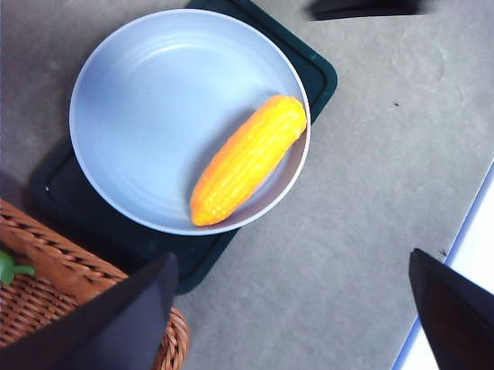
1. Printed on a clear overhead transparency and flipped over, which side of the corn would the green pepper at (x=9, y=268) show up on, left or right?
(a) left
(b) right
(b) right
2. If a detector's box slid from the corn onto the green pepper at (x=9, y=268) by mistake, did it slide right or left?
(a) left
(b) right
(a) left
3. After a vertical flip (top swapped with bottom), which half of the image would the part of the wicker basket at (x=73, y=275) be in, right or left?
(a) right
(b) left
(b) left
